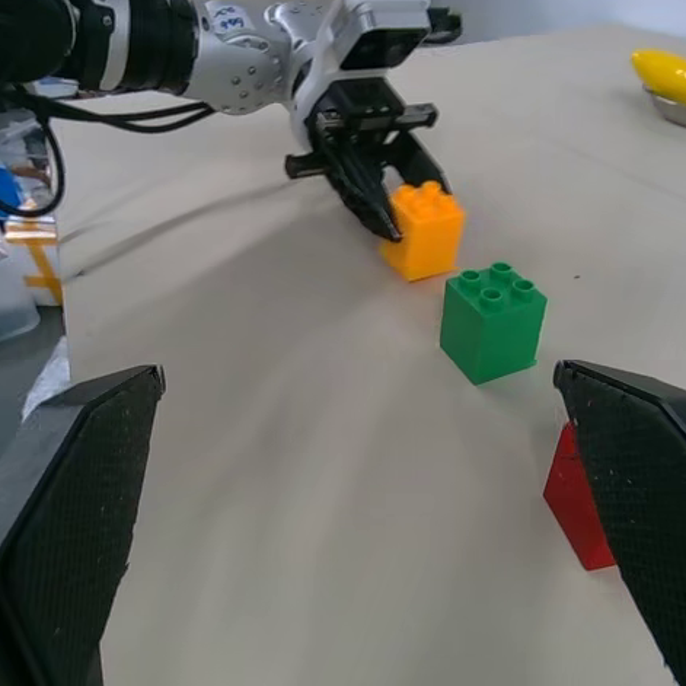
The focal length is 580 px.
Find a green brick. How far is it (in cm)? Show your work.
Position in the image: (494, 308)
Endpoints: (486, 380), (499, 263)
Apparent size = √((499 - 486)² + (380 - 263)²) = 118 px
Physical size ≈ 5.3 cm
Distance from the camera = focal length · physical size / apparent size = 580 · 5.3 / 118 = 26.1 cm
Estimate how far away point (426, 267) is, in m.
0.328
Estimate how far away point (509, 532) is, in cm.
20.4
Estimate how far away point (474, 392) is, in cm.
26.3
